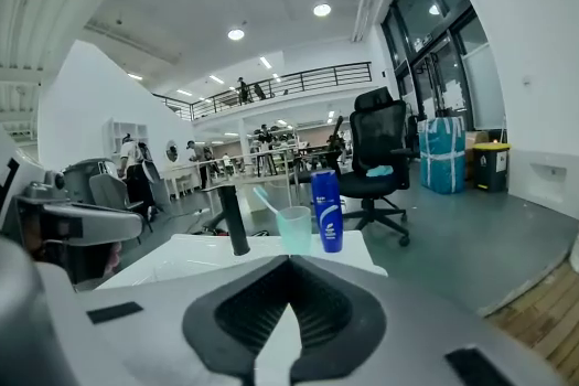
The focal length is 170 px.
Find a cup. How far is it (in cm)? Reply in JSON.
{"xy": [295, 225], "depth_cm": 33.2}
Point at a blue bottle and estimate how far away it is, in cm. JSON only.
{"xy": [323, 182], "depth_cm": 32.2}
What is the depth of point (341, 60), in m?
5.084
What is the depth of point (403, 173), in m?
0.975
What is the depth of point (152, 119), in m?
3.125
